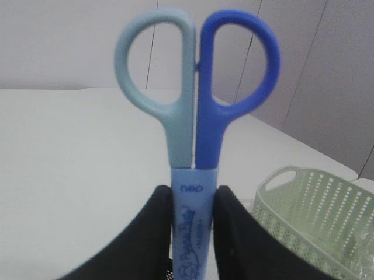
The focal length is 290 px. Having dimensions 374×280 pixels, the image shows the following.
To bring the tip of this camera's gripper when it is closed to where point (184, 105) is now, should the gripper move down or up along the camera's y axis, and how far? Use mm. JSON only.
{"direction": "up", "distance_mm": 40}

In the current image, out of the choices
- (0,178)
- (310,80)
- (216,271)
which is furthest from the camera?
(310,80)

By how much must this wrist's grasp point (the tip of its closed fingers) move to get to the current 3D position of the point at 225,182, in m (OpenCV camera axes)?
(0.062, 0.056, 0.360)

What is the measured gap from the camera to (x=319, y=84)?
1158mm

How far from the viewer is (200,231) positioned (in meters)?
0.114

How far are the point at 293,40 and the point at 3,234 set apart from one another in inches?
43.71

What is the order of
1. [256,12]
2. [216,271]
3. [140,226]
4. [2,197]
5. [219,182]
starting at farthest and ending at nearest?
[256,12] > [219,182] > [2,197] > [216,271] > [140,226]

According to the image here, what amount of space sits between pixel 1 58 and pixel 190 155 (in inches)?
28.90

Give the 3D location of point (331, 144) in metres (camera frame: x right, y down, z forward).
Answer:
(0.563, 0.056, 1.128)

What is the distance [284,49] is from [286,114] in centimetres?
31.1

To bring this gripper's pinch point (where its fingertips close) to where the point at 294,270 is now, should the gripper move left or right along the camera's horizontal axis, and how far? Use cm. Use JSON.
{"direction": "right", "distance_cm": 2.2}

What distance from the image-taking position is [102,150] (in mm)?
504

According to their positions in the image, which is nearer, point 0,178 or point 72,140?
point 0,178

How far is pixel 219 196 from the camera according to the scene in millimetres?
107

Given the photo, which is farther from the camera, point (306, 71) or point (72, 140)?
point (306, 71)

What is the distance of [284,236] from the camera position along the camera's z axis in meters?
0.264

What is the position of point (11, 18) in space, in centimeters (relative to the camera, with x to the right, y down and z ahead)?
(-39.2, -25.2, 65.0)

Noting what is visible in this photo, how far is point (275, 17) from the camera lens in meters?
1.020

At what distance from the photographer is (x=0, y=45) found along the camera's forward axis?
0.661 metres

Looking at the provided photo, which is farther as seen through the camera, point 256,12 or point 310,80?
point 310,80

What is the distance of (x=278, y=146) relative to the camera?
666mm

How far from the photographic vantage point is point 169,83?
93.9 cm

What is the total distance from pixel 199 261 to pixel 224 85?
973mm

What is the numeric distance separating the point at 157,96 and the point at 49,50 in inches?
11.84

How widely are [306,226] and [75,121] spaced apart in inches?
18.20

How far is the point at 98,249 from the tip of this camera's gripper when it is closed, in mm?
234

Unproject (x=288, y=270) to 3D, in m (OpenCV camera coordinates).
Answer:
(0.022, 0.031, 0.064)
